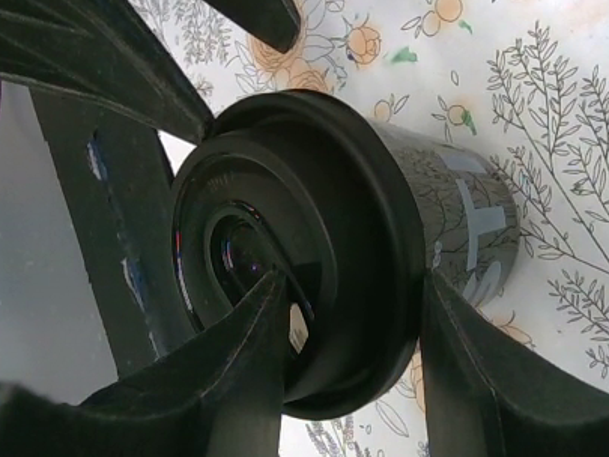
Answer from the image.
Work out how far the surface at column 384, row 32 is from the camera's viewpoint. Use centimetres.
Around 24.9 centimetres.
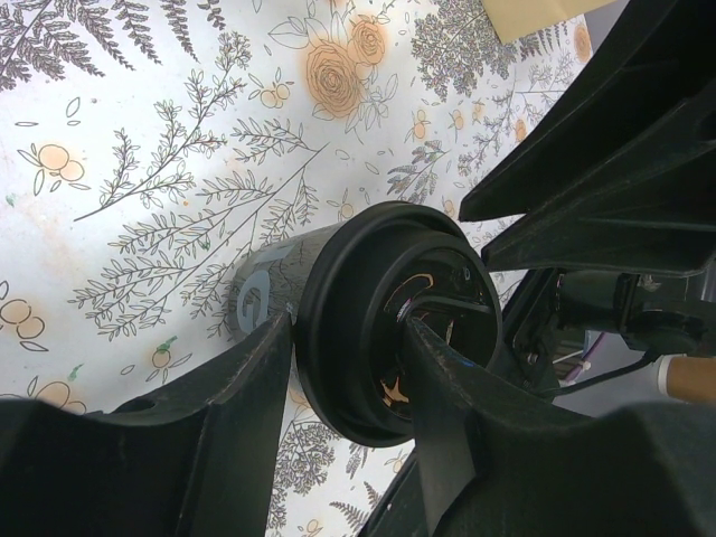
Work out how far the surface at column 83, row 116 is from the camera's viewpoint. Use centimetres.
Around 17.7 centimetres.
